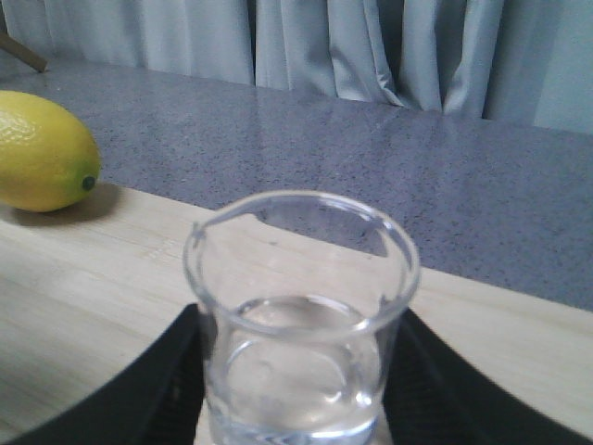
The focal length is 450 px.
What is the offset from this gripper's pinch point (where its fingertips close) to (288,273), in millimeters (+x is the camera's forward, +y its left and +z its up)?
(19, 4, 13)

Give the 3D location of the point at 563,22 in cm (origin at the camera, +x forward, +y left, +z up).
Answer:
(44.0, -25.4, 18.2)

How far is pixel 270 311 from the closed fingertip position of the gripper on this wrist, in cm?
2.4

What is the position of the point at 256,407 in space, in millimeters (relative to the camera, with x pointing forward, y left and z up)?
(111, 11, -48)

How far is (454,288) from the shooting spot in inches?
8.37

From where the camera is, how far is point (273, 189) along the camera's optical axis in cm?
33.9

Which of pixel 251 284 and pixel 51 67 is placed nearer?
pixel 251 284

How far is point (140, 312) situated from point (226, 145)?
0.795 ft

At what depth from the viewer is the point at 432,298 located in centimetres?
20.6

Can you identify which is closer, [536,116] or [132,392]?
[132,392]

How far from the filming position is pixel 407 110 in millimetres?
509

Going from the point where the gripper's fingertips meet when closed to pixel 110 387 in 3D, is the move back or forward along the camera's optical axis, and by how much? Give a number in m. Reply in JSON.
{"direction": "back", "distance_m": 0.041}

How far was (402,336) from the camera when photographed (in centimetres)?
9.6

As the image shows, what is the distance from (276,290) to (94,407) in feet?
0.235

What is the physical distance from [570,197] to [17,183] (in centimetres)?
35.2

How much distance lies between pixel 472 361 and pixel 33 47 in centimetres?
81.9

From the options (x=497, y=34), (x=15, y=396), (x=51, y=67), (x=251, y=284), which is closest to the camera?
(x=251, y=284)

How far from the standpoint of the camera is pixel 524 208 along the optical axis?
0.313 metres

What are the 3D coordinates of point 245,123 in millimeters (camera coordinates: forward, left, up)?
(468, 57, 91)

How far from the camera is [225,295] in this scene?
0.427ft

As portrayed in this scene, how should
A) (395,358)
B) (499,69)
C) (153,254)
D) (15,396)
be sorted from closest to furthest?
1. (395,358)
2. (15,396)
3. (153,254)
4. (499,69)

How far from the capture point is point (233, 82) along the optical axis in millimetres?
611

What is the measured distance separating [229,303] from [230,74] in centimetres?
52.6

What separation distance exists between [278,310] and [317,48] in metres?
0.461

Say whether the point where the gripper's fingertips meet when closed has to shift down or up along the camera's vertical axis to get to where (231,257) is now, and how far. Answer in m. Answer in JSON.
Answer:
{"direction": "up", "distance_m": 0.019}

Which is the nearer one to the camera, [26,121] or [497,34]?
[26,121]

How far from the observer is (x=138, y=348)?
18.0 centimetres
